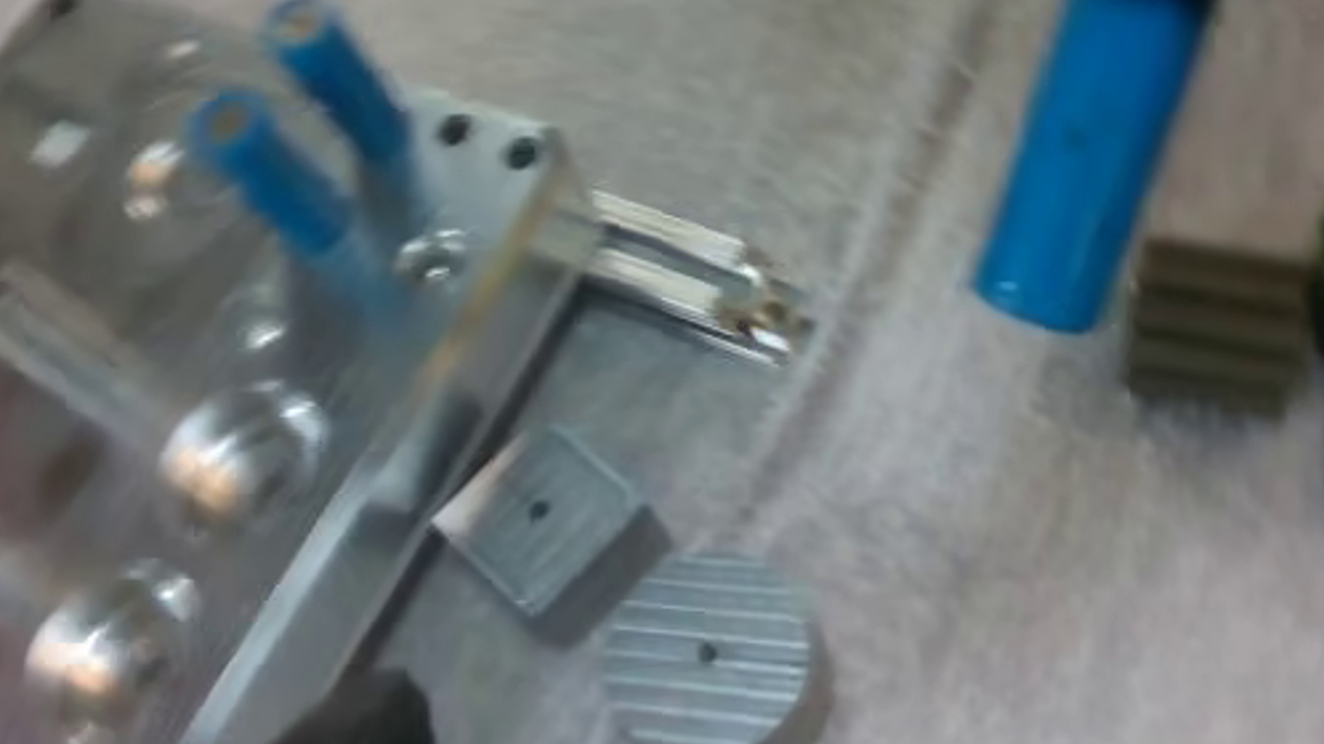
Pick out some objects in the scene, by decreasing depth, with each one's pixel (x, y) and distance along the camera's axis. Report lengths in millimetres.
1. metal block with holes: [546, 522], 401 mm
2. ridged brown block: [1224, 328], 386 mm

